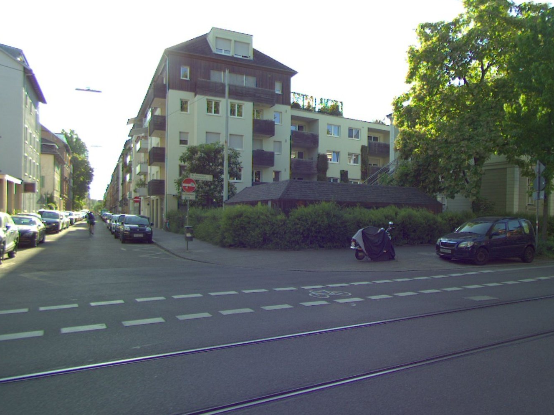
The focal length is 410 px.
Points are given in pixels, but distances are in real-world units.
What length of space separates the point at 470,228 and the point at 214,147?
20.4m

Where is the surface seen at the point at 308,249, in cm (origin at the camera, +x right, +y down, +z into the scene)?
(123, 153, 1569)

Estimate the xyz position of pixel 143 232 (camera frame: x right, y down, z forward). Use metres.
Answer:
(-7.34, 1.31, 22.77)

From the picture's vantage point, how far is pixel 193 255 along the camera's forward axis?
48.3ft

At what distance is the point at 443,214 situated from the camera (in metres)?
20.7

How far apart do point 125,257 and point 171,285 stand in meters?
5.71

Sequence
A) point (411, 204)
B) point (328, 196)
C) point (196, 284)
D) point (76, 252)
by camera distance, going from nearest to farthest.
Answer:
point (196, 284), point (76, 252), point (328, 196), point (411, 204)

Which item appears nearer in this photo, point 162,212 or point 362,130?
point 162,212

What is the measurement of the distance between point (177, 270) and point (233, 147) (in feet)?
70.1

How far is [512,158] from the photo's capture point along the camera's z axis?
23.0 m

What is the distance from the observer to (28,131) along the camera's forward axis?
140 ft

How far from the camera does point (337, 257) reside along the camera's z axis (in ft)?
45.4

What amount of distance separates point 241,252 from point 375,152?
39805 millimetres

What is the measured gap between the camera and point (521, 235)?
48.8 feet

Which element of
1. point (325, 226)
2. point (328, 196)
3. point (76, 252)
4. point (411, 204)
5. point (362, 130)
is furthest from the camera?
point (362, 130)

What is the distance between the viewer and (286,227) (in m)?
16.7

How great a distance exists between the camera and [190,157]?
99.9 ft

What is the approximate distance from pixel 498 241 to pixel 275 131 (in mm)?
28667

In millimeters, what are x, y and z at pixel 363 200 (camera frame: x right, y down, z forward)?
(4182, -329, 19810)

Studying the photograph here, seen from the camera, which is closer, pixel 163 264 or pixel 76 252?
pixel 163 264

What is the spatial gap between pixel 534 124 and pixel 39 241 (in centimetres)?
2274

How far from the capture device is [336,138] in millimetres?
45820
